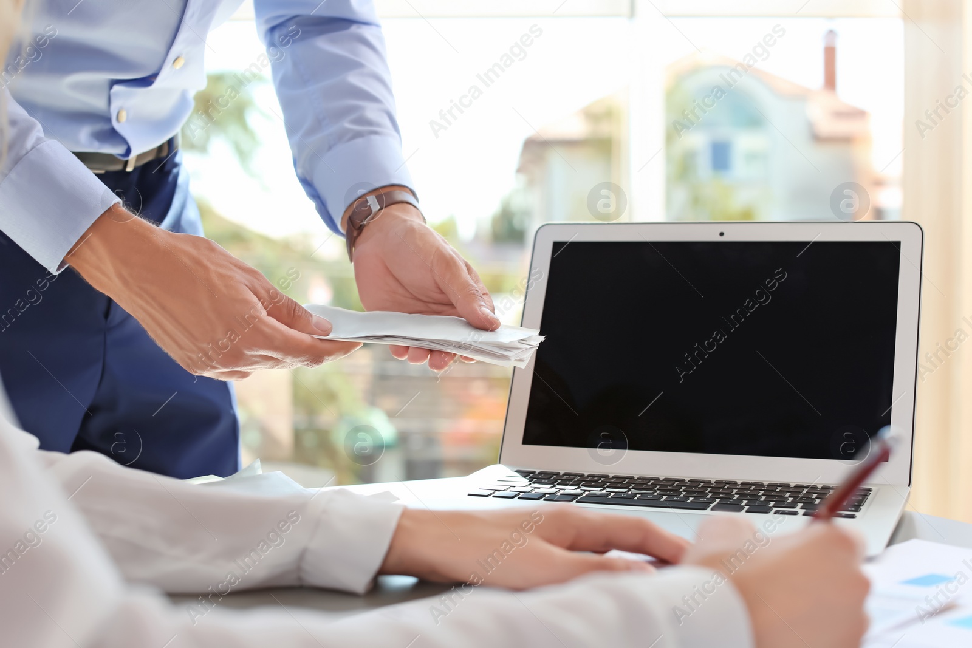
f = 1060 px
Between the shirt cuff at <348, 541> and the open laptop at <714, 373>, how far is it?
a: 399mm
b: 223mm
a
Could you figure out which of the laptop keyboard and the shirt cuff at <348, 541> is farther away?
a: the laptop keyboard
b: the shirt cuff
a
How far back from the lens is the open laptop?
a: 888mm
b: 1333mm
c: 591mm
a
